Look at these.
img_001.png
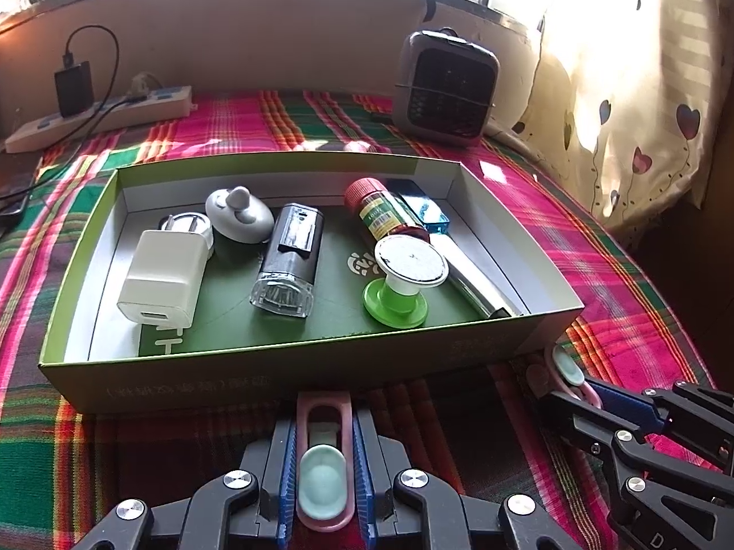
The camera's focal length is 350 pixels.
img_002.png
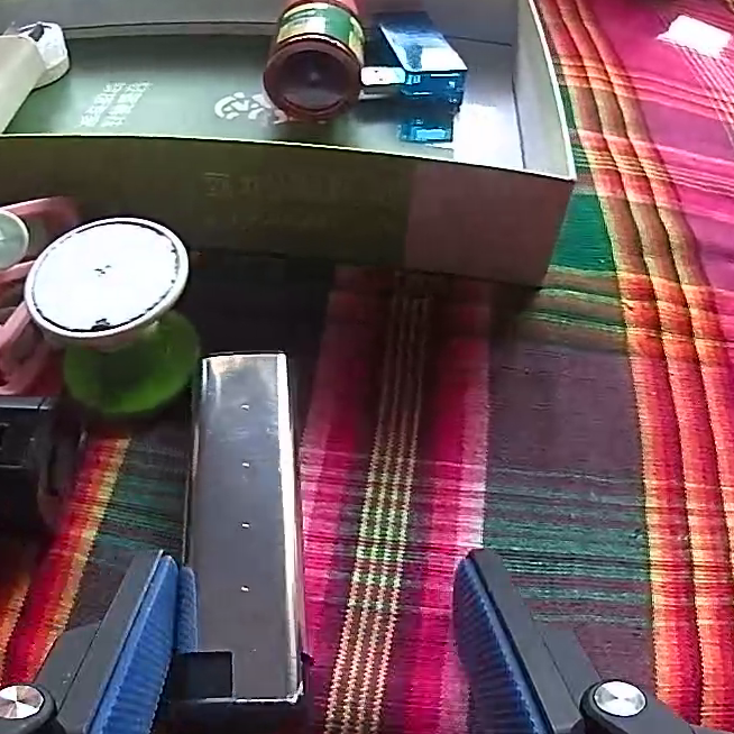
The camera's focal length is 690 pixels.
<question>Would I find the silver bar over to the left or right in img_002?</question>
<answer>Left.</answer>
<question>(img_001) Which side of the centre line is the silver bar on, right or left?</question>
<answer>Right.</answer>
